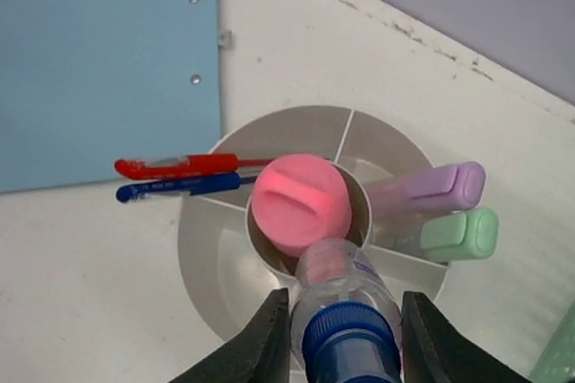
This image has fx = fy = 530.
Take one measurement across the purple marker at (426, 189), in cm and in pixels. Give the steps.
Physical span ≈ 2.3 cm
Edges: (423, 171), (431, 214)
Span in the image = √((431 − 423)² + (214 − 171)²) = 44 px
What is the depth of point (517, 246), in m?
0.372
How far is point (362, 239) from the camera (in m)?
0.255
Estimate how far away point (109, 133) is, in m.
0.394
